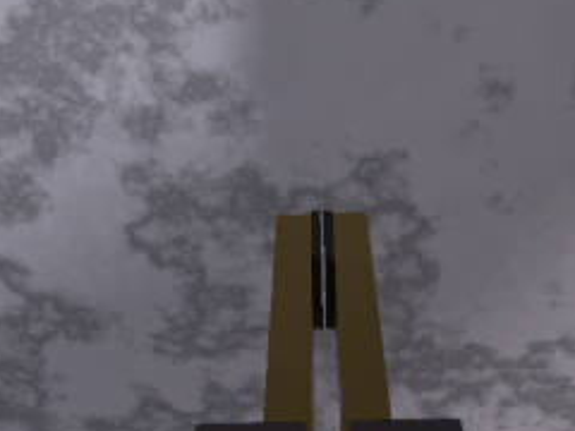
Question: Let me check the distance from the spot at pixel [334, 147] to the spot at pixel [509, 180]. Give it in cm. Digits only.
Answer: 8.0

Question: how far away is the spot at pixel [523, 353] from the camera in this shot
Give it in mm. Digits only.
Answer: 365

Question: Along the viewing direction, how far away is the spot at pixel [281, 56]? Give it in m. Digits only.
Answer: 0.264

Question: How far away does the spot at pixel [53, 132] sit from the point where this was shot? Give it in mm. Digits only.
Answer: 287

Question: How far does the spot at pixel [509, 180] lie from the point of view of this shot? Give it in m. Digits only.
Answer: 0.299

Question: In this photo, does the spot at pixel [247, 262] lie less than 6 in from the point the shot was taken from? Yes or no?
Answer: No.

